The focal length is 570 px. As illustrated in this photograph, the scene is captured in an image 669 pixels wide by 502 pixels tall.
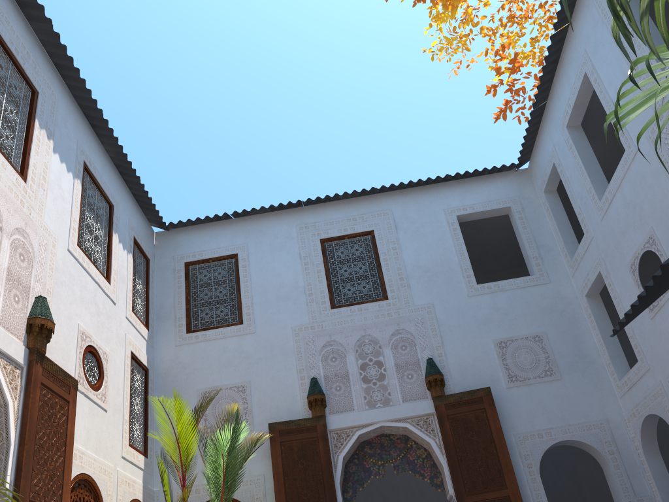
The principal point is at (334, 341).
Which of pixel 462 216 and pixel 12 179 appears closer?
pixel 12 179

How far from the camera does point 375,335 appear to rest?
6140mm

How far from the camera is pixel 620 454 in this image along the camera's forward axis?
17.6 ft

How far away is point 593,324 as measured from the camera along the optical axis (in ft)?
19.2

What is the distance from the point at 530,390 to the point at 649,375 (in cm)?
111

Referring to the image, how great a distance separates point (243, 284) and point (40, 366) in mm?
3055

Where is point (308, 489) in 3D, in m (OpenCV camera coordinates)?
(-0.24, 1.39, 5.39)

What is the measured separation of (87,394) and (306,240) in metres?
3.21

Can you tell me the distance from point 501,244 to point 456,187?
5.85ft

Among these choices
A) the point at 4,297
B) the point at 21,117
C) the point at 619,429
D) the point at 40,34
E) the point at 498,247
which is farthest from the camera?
the point at 498,247

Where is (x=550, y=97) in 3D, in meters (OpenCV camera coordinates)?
(2.26, -2.55, 6.00)

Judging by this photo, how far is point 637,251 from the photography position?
4.78m

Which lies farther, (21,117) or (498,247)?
(498,247)

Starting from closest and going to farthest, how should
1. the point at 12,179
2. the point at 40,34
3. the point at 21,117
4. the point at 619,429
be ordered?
the point at 12,179
the point at 21,117
the point at 40,34
the point at 619,429

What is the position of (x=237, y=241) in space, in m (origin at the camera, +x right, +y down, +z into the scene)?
(-1.17, -1.20, 6.88)

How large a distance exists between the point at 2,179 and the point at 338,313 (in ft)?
11.3

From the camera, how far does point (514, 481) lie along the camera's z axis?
5.22 m

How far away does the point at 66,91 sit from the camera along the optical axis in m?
5.12

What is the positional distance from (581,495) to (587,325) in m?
2.66

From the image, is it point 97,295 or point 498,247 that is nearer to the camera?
point 97,295

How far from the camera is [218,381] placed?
6.08 meters

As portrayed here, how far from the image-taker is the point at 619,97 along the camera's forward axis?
2241mm

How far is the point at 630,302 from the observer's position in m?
5.05
